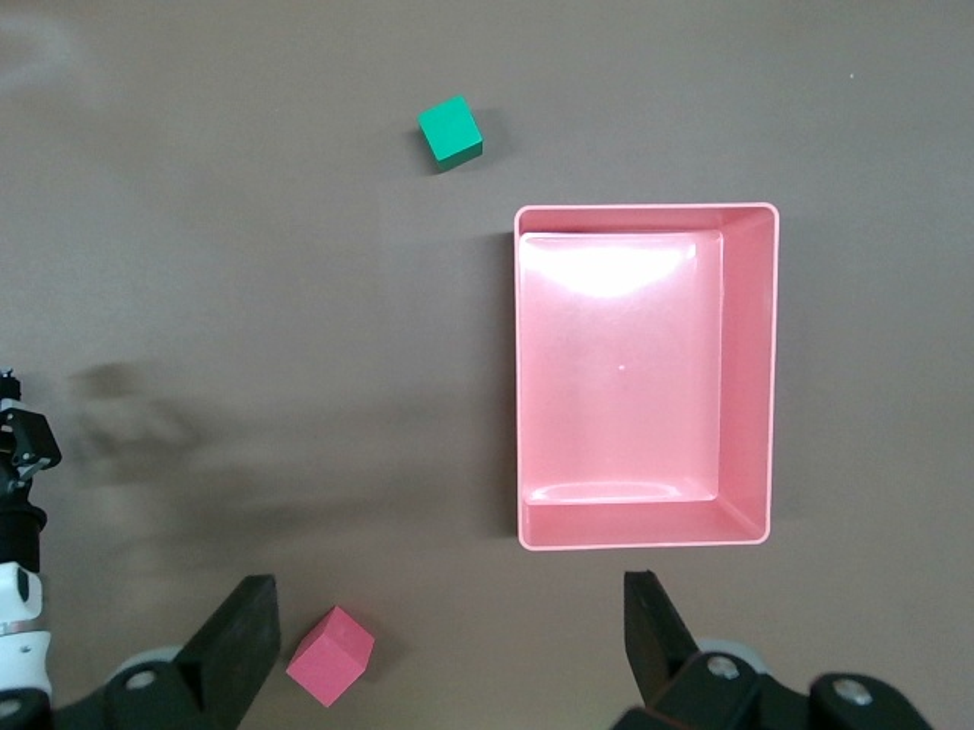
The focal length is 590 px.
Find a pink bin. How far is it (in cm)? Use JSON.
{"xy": [647, 303], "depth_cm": 63.7}
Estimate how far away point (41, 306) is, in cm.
63.2
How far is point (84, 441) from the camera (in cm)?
64.8
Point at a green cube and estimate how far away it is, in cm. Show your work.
Pixel: (448, 125)
Endpoints: (439, 105), (465, 162)
Size in pixels = sqrt((465 - 439)^2 + (162 - 105)^2) = 63 px
True size: about 5.9 cm
Distance = focal length * true size / size in pixels = 590 * 5.9 / 63 = 55.3 cm
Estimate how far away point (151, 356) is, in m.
0.639
